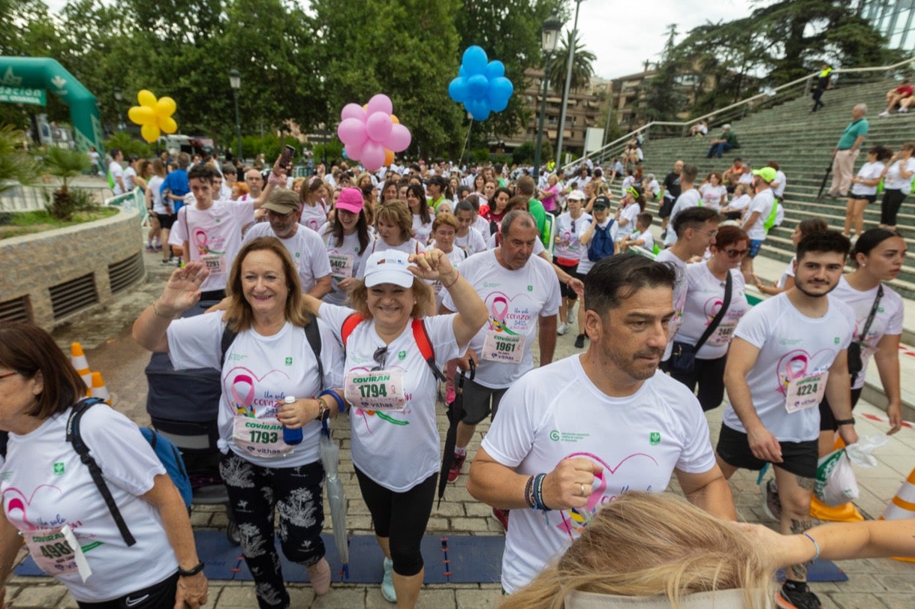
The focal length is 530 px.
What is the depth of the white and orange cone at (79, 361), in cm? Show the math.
Edge pixels: (73, 342), (85, 377)
Actual size ≈ 32.6 cm
Size in the image = √((85 − 73)² + (377 − 342)²) = 37 px
Depth = focal length × actual size / size in the image = 530 × 32.6 / 37 = 467.0 cm
